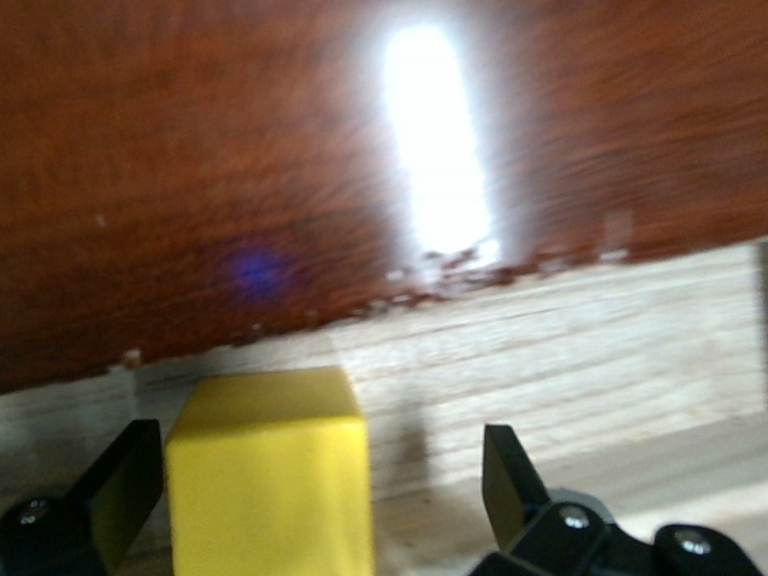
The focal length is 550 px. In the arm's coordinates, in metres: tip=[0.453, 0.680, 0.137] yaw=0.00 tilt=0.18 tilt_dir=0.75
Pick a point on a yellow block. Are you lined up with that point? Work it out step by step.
Yellow block: pixel (267, 461)
Going straight down, the gripper lands at: (327, 437)
Error right in the picture: about -0.017 m
Error up in the picture: about 0.006 m, after correcting for the viewing angle (in raw pixels, the point is below the landing spot)
Picture right, in the arm's axes = (cos(yaw), sin(yaw)) = (cos(0.00), sin(0.00)) = (1.000, 0.000)
Picture up, in the arm's axes = (-sin(yaw), cos(yaw)) = (0.000, 1.000)
Move = error right * picture right + error up * picture up = -0.017 * (1.000, 0.000) + 0.006 * (0.000, 1.000) = (-0.017, 0.006) m
New position = tip + move = (0.453, 0.680) + (-0.017, 0.006) = (0.436, 0.686) m
Length of the move = sqrt((-0.017)^2 + 0.006^2) = 0.018 m
Lined up (within 0.02 m)? 0.018 < 0.02, so yes
